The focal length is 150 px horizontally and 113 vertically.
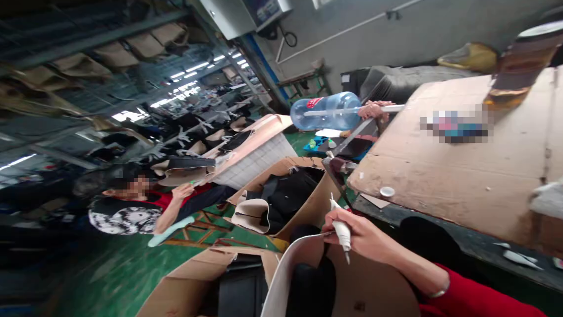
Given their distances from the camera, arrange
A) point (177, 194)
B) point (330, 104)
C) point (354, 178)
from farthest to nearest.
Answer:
point (177, 194)
point (330, 104)
point (354, 178)

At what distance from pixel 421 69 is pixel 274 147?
119.5 centimetres

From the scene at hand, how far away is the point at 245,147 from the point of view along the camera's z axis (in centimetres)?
124.0

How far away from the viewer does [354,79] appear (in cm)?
148.5

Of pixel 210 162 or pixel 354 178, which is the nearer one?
pixel 354 178

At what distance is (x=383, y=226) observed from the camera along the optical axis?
2.451 ft

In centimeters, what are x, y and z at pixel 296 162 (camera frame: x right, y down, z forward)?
(12.4, 4.1, 118.7)

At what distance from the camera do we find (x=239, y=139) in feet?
4.672

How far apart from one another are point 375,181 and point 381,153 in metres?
0.129

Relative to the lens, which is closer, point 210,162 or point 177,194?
point 177,194

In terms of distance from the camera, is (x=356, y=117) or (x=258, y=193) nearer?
(x=356, y=117)

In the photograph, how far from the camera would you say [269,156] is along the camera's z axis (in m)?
1.300

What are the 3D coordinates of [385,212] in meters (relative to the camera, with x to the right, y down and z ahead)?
(0.576, 0.399, 0.775)

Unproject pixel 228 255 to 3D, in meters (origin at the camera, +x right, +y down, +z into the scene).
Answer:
(-0.222, 0.548, 0.676)

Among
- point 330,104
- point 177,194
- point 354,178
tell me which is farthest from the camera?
point 177,194

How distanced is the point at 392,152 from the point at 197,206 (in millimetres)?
1239

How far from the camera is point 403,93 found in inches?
30.53

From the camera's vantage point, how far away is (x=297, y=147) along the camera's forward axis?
1882 millimetres

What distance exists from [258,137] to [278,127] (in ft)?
0.654

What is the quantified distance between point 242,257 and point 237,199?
53.5 cm

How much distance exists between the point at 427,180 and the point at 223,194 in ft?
3.898

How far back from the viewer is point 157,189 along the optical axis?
1.632 metres

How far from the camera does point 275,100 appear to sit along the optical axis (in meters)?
2.496
